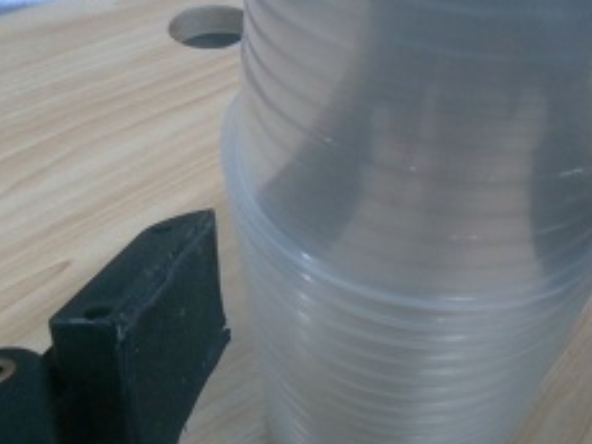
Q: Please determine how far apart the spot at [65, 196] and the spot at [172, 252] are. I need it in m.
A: 0.163 m.
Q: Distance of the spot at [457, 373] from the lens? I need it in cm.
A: 8.9 cm.
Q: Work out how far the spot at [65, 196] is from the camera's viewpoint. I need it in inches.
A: 9.1 in.
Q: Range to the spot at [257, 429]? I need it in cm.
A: 16.2 cm.
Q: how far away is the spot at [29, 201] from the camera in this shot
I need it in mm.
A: 230 mm.
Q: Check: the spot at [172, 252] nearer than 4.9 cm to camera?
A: No.
